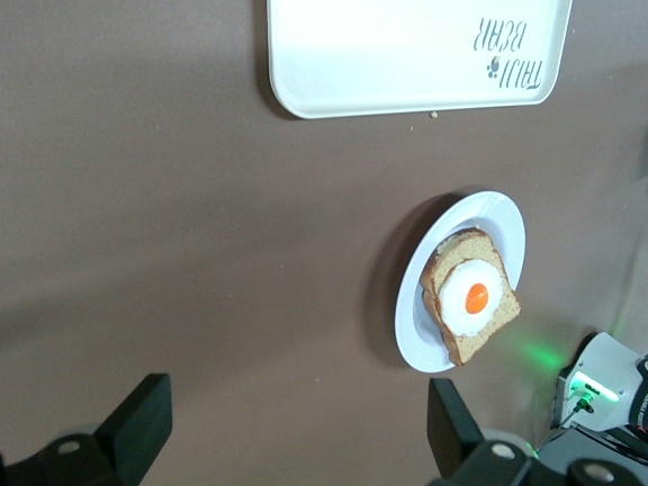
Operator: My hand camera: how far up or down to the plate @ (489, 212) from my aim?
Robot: up 6.1 cm
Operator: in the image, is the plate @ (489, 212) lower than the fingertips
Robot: no
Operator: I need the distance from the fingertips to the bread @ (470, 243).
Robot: 37.1 cm
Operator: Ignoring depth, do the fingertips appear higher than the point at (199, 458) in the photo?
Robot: yes
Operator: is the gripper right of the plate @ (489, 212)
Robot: no
